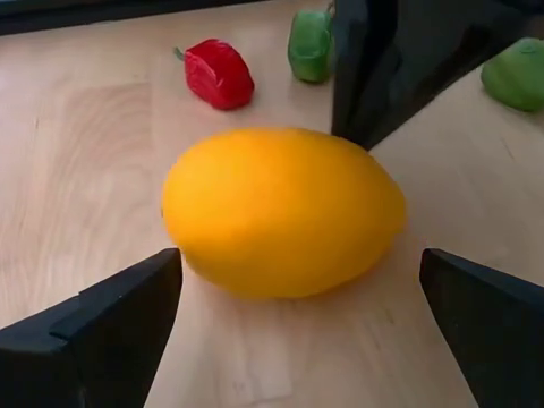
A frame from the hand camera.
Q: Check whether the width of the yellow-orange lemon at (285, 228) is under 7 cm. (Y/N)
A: Y
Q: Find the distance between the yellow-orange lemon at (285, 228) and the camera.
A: 9.1 cm
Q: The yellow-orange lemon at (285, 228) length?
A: 7.1 cm
